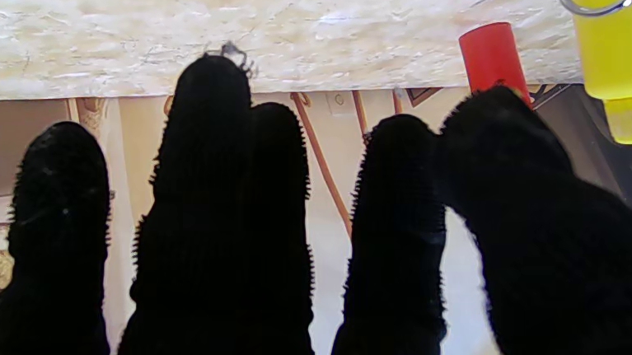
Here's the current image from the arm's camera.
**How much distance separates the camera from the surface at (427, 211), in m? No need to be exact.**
0.11 m

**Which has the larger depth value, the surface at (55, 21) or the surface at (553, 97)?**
The surface at (553, 97)

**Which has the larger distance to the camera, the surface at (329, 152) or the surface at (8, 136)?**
The surface at (329, 152)

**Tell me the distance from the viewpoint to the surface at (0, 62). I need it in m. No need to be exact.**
0.30 m

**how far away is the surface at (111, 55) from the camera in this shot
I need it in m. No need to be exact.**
0.33 m

